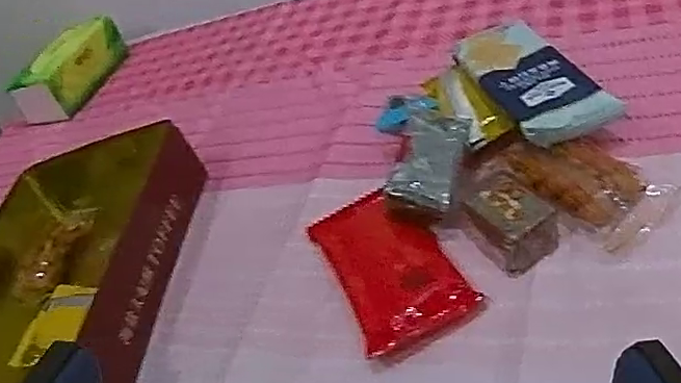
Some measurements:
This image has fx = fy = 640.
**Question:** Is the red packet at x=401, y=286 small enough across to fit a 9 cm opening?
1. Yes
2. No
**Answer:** 1

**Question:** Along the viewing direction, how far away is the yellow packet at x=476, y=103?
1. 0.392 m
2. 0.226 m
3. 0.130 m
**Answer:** 1

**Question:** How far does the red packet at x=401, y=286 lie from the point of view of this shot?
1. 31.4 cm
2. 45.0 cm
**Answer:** 1

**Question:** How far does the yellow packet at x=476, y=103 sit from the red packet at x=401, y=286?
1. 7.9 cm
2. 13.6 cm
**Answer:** 2

